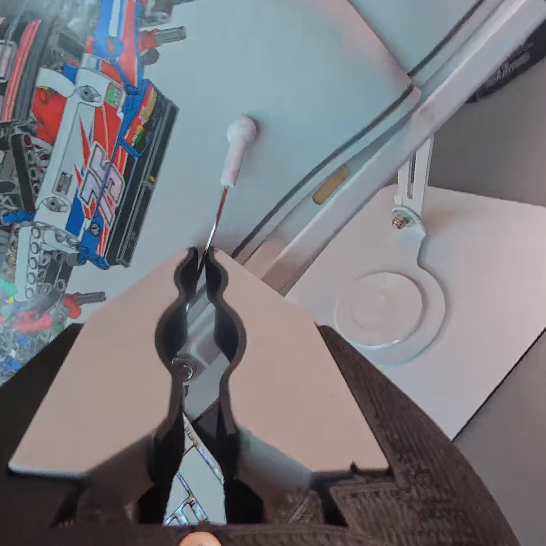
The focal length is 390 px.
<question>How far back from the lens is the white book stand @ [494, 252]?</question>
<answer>29.5 centimetres</answer>
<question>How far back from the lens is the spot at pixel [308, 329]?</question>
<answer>9.8 centimetres</answer>
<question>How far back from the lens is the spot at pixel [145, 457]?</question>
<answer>6.4 centimetres</answer>
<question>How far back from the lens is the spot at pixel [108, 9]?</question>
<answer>12.2 centimetres</answer>
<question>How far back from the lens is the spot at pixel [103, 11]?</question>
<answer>12.2 centimetres</answer>
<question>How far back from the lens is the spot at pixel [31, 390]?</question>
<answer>6.9 centimetres</answer>
